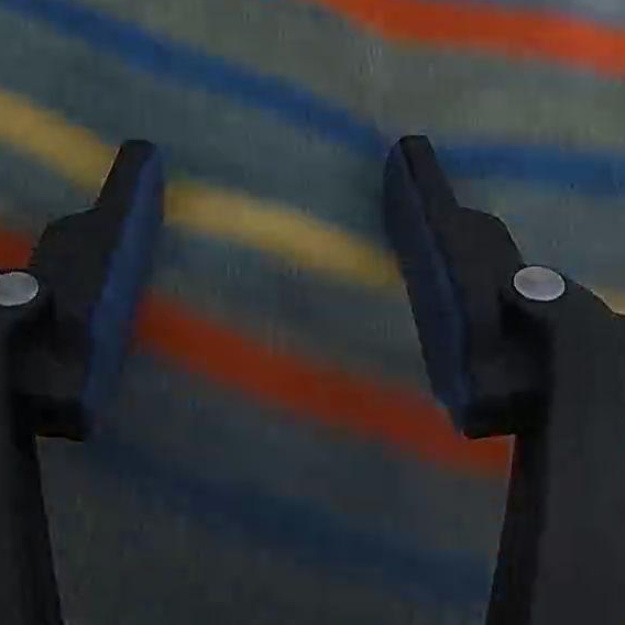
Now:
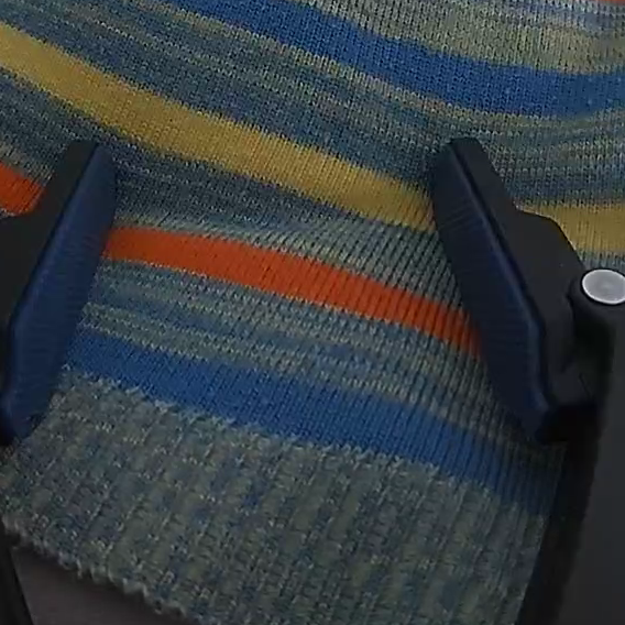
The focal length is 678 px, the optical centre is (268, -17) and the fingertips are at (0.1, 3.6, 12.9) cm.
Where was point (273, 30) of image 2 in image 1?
[298, 128]
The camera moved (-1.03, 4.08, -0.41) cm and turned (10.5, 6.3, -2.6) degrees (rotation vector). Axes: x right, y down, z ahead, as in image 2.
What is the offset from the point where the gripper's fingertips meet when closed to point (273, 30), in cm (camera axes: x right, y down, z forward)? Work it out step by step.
Same point in image 1: (298, 128)
Lens distortion: small
Corrected for the turn = (298, 128) rotated by (-10.5, -6.3, 2.6) degrees = (213, 265)
Disparity in y = 265 - 30 = 235 px
Pixels from centre = 265 - (-17) = 282 px
Depth = (focal length * move down - pixels from centre * move ahead) / disparity = (678 * 4.08 - 282 * (-0.41)) / 235 = (2766.24 - (-115.62)) / 235 = 2881.86 / 235 = 12.3 cm
Right of the camera = (x - centre x) * depth / focal length = (273 - 268) * 12.3 / 678 = 0.1 cm
Down from the camera = (y - centre y) * depth / focal length = (30 - (-17)) * 12.3 / 678 = 0.9 cm
From the fingertips = (right, down, depth) - fingertips = (0.1, 0.9, 12.3) - (0.1, 3.6, 12.9) = (0.0, -2.7, -0.6) cm
Between the fingers? no
